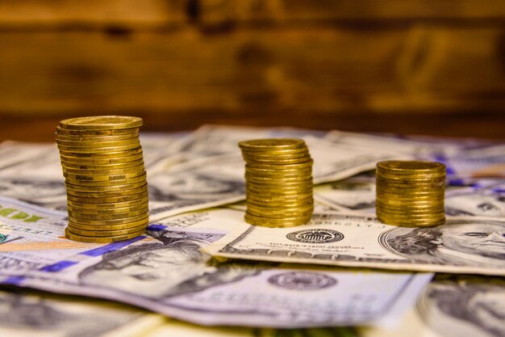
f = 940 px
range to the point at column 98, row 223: 29.4 cm
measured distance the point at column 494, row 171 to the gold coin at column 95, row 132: 17.9 cm
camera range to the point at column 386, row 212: 31.5 cm
